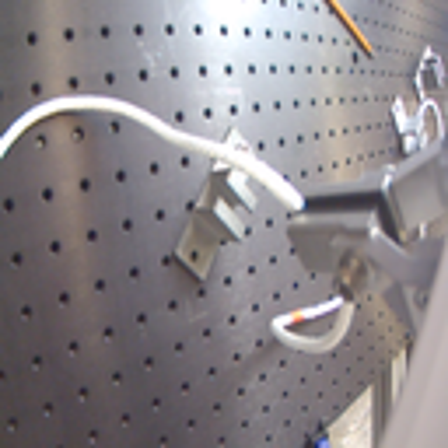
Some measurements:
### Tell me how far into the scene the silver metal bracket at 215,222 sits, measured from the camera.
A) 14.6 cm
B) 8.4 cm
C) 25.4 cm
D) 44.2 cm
C)

